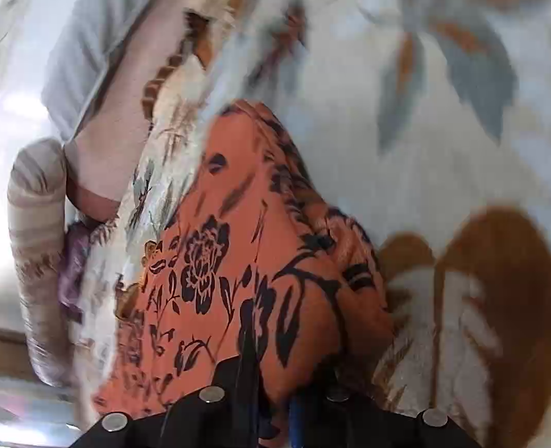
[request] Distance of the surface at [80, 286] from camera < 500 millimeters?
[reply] no
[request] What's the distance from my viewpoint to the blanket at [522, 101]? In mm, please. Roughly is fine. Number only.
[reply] 96
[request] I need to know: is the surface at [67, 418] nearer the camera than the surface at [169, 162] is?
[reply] no
